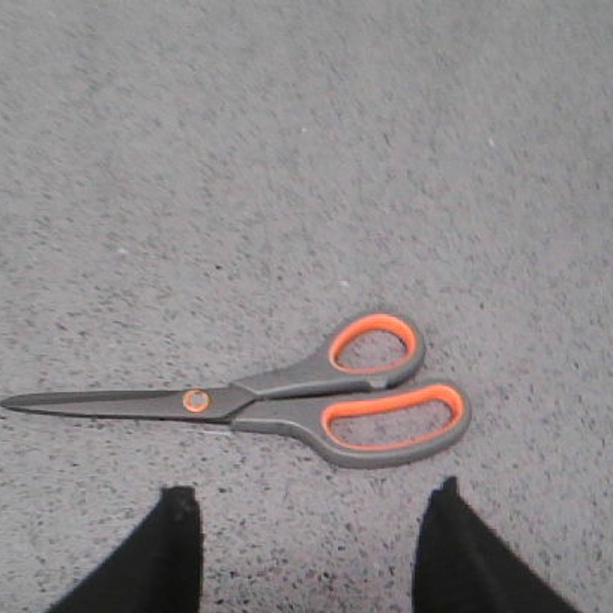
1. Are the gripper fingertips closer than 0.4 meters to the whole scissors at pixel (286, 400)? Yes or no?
yes
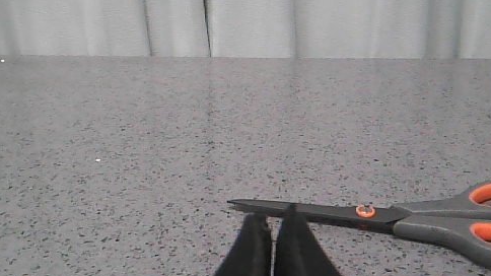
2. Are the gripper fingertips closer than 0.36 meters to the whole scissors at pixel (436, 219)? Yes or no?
yes
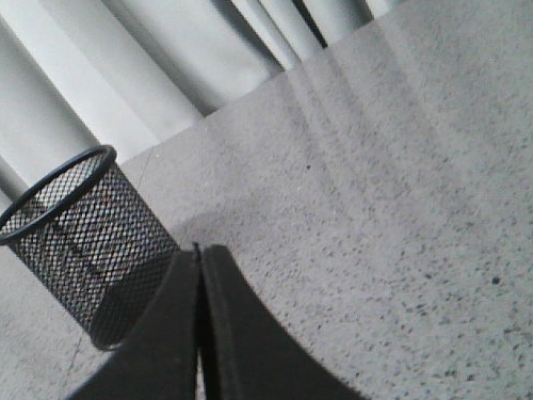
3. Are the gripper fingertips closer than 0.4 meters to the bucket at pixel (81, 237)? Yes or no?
yes
